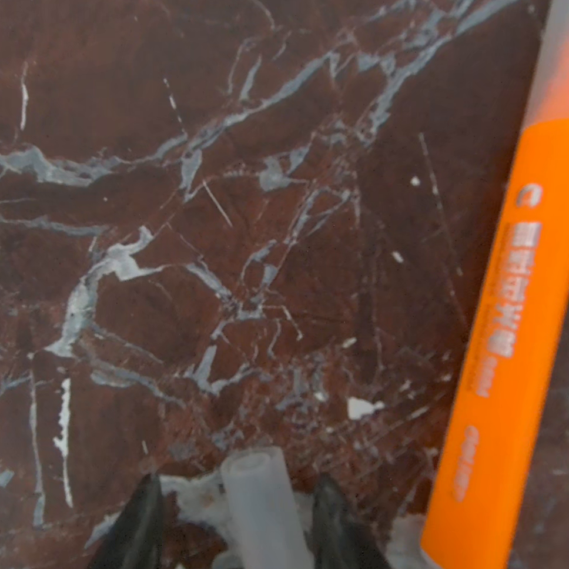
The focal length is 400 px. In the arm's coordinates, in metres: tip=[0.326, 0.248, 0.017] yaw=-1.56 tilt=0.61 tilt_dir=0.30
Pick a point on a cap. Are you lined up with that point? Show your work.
Cap: at (263, 527)
Going straight down, the gripper lands at: (230, 486)
Error right in the image ≈ 0.008 m
Error up in the image ≈ -0.008 m
Image right, in the arm's axes = (cos(yaw), sin(yaw)) = (cos(-1.56), sin(-1.56)) = (0.011, -1.000)
Image up, in the arm's axes = (-sin(yaw), cos(yaw)) = (1.000, 0.011)
Move = error right * image right + error up * image up = 0.008 * (0.011, -1.000) + (-0.008) * (1.000, 0.011) = (-0.008, -0.008) m
Goal = tip + move = (0.326, 0.248) + (-0.008, -0.008) = (0.318, 0.240) m
Distance to move = sqrt((-0.008)^2 + (-0.008)^2) = 0.011 m
Lined up (within 0.02 m)? 0.011 < 0.02, so yes
